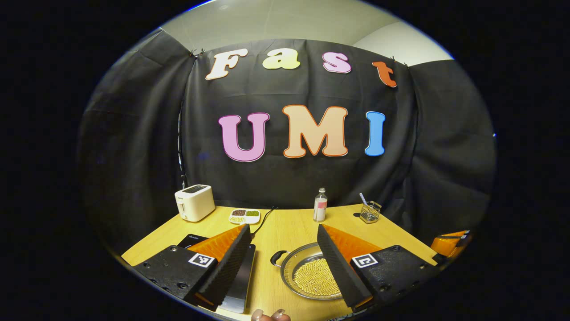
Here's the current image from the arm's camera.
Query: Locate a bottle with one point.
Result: <320, 204>
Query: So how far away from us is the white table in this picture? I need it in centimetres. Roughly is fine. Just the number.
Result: white table not found
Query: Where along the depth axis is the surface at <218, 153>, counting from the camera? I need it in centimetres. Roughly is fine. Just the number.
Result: 75
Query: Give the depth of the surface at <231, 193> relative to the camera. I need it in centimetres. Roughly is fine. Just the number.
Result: 79
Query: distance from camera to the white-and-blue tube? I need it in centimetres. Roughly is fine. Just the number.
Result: not in this picture
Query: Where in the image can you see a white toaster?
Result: <194, 208>
